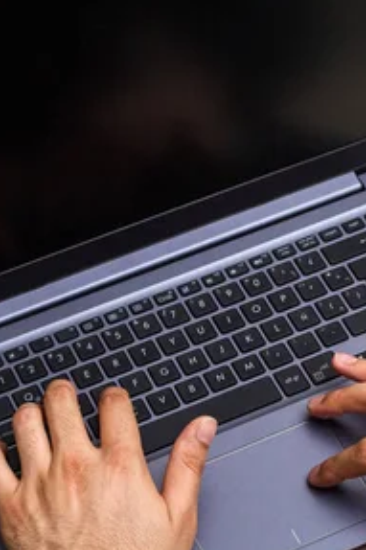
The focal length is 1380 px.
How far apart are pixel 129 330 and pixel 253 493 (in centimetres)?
18

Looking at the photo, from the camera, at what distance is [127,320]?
44.5 inches

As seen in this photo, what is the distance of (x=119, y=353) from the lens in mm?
1107

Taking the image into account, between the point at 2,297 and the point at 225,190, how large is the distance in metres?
0.21

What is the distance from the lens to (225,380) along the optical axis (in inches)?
43.0

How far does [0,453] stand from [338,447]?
0.26 meters

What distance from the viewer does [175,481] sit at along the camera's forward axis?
1.01 metres

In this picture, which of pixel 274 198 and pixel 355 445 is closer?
pixel 355 445

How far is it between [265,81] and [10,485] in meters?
0.40

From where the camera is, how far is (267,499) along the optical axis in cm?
103

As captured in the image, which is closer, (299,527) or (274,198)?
(299,527)

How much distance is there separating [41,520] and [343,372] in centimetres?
26

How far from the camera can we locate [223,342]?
1.11 meters

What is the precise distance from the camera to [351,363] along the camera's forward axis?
1.08m

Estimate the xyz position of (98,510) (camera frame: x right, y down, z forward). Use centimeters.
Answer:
(-6, 17, 100)

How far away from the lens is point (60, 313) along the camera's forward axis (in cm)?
114

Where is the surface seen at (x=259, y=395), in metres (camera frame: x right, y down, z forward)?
(0.06, 0.10, 1.08)

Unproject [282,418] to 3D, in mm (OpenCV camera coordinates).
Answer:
(78, 113, 1076)

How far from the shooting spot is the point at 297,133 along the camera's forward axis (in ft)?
3.90

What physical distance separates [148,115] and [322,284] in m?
0.20
